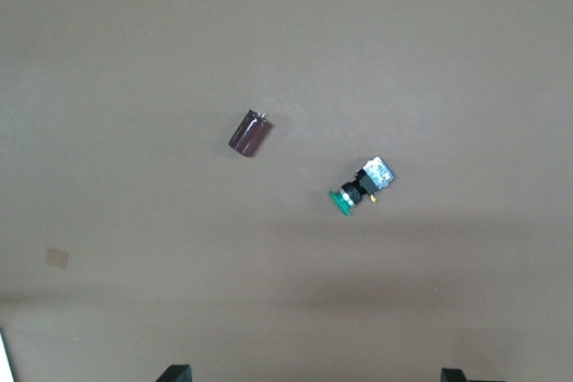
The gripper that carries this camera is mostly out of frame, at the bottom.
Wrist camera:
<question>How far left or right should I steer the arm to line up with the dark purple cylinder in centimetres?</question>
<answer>9.9 cm to the left</answer>
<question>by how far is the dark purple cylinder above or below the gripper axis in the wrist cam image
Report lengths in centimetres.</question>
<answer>13.3 cm up</answer>
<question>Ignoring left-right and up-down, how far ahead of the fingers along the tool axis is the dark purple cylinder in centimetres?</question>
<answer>around 36.5 cm</answer>
